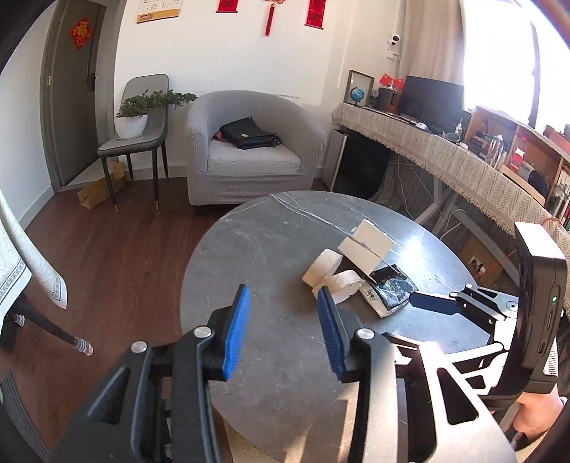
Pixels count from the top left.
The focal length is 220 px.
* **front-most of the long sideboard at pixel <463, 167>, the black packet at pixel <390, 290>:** The black packet
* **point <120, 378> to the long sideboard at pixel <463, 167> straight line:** 104.0 centimeters
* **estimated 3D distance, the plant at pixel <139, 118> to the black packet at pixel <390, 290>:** 134.8 centimeters
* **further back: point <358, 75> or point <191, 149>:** Point <358, 75>
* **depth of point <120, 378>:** 4.9 centimeters
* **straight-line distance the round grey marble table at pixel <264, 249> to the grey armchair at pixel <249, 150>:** 94.1 centimeters
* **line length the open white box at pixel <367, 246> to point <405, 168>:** 152.4 centimeters
